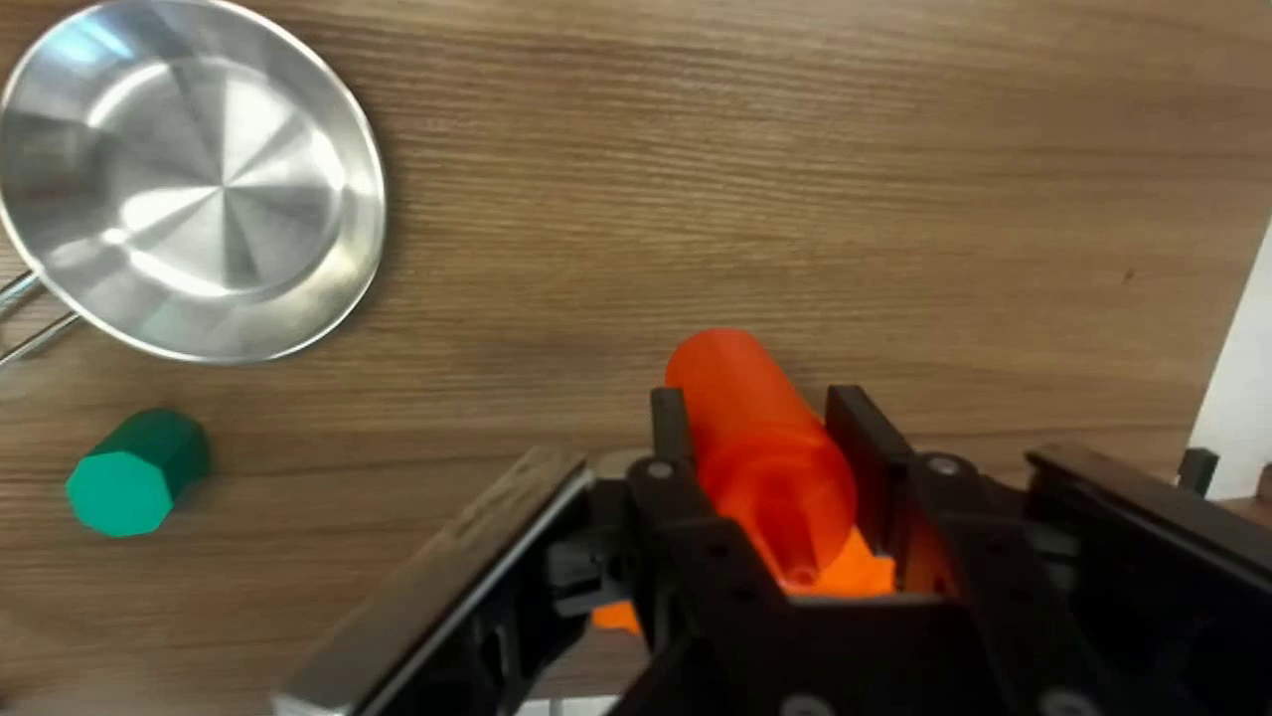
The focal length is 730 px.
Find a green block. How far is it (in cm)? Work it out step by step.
Pixel: (130, 478)
Opposite edges: (103, 439), (174, 505)
Size in the image = √((174 − 103)² + (505 − 439)²) = 97 px
True size ≈ 3.9 cm
Distance = focal length × true size / size in the image = 730 × 3.9 / 97 = 29.4 cm
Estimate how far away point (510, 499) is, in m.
0.116
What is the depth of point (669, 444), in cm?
13.7
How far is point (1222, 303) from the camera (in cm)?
38.9
